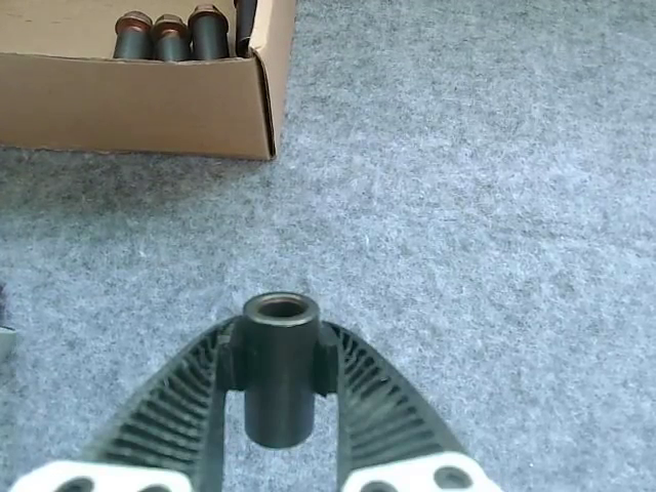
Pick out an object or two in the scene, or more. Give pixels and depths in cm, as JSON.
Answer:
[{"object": "sleeve", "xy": [278, 368], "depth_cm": 11.1}]

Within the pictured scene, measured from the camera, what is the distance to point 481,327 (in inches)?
7.45

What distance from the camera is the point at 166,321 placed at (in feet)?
0.638

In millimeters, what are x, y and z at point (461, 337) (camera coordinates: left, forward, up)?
(-51, 188, -37)

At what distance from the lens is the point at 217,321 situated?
0.192 meters

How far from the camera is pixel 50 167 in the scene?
0.224 m

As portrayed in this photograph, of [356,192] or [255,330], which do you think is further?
[356,192]

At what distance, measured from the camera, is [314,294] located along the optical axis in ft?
0.639

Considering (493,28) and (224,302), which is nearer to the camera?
(224,302)

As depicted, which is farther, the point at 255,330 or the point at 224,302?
the point at 224,302

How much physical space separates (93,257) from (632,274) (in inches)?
9.18

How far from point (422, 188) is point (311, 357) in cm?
12.1

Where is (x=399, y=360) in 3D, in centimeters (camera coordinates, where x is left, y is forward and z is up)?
(-2.6, 18.5, -4.6)

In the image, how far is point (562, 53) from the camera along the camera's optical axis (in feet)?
0.789

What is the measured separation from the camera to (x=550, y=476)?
167mm

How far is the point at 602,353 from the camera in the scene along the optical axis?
7.27 inches

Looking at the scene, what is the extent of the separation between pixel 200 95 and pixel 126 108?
0.032 metres

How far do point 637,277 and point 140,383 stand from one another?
0.684 feet
